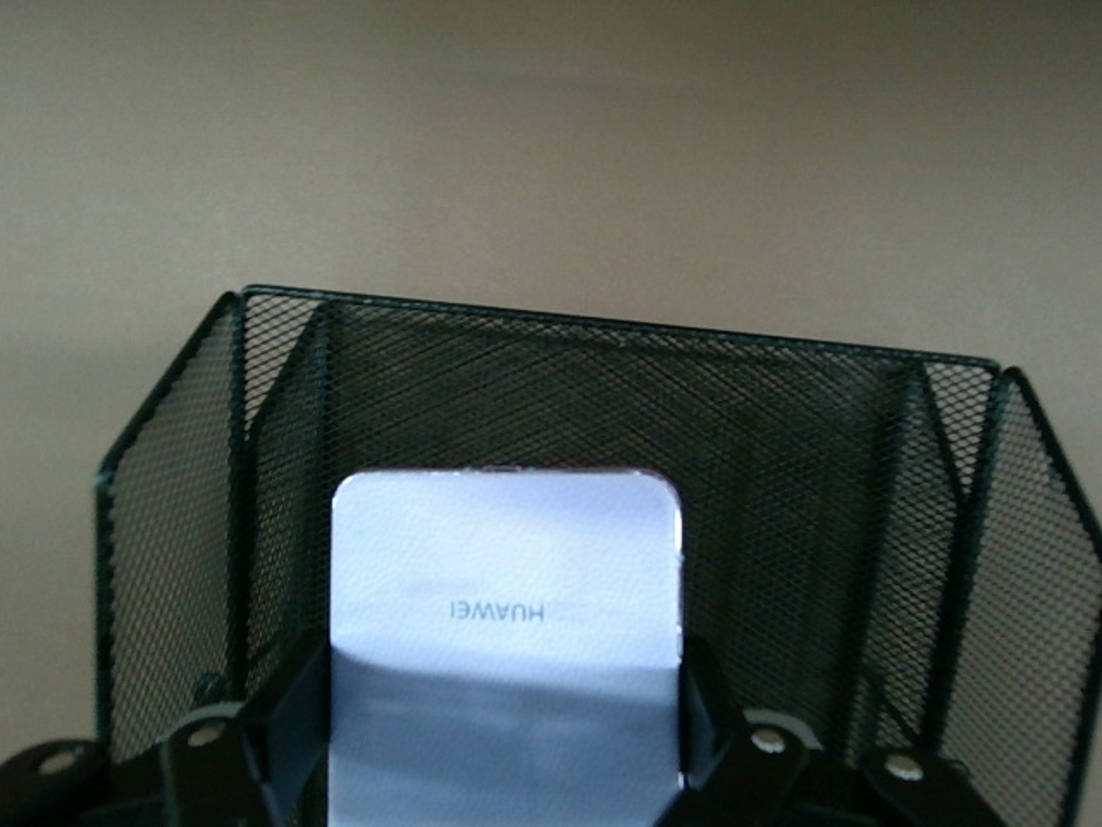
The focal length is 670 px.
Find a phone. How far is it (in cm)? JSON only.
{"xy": [503, 664], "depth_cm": 13.7}
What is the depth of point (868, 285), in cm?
26.9
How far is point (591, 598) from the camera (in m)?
0.137
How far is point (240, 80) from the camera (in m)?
0.271
